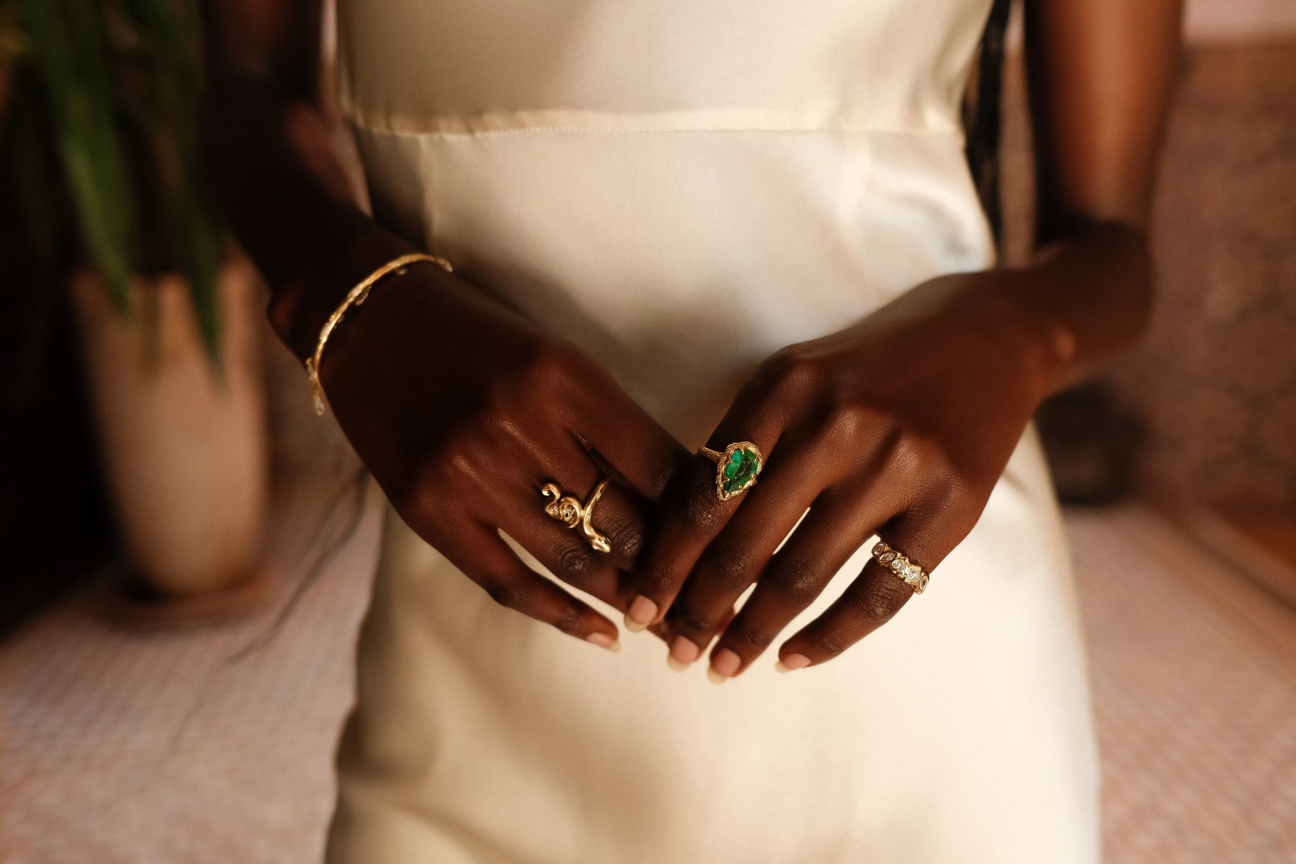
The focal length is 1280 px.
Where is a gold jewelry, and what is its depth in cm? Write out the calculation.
Position in the image: (357, 301)
Opposite edges: (307, 373), (415, 253)
Size in pixels = √((415 − 307)² + (373 − 253)²) = 161 px
Physical size ≈ 5.5 cm
Depth = focal length × physical size ÷ size in pixels = 1280 × 5.5 ÷ 161 = 43.7 cm
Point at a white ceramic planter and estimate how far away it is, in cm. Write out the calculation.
Position in the image: (182, 430)
Opposite edges: (158, 283), (207, 591)
Size in pixels = √((207 − 158)² + (591 − 283)²) = 312 px
Physical size ≈ 36.5 cm
Depth = focal length × physical size ÷ size in pixels = 1280 × 36.5 ÷ 312 = 149.7 cm
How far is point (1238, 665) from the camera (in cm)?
142.1
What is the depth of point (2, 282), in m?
1.529
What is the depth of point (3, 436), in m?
1.531
